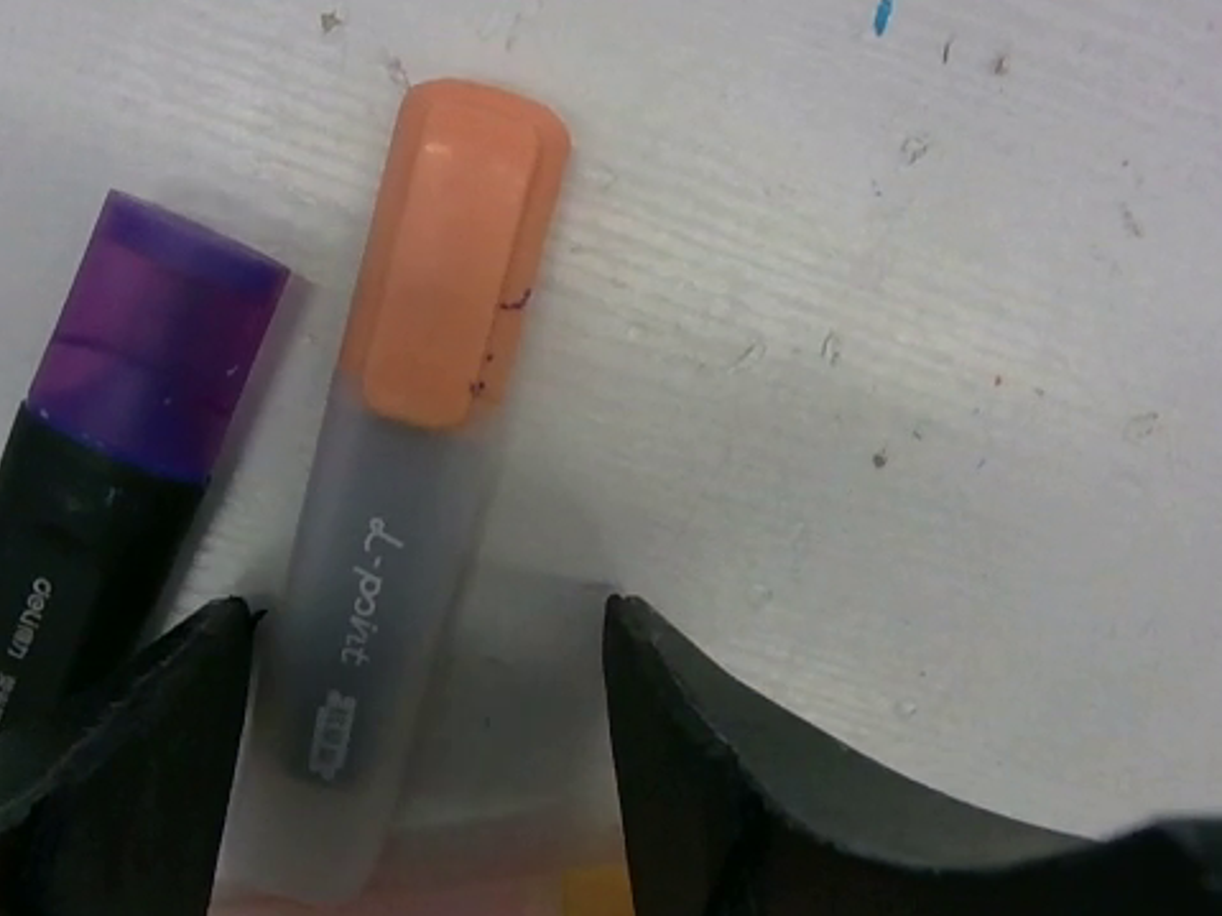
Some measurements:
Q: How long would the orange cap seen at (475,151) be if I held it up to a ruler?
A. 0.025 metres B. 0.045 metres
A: B. 0.045 metres
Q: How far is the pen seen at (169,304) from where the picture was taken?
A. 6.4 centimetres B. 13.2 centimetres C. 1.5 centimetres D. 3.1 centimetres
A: B. 13.2 centimetres
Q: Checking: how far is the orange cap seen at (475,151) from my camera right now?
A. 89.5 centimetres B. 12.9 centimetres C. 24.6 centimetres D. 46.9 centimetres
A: B. 12.9 centimetres
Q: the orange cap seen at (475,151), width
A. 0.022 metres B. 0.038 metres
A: A. 0.022 metres
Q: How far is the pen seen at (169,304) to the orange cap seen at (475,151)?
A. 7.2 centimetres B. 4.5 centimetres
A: B. 4.5 centimetres
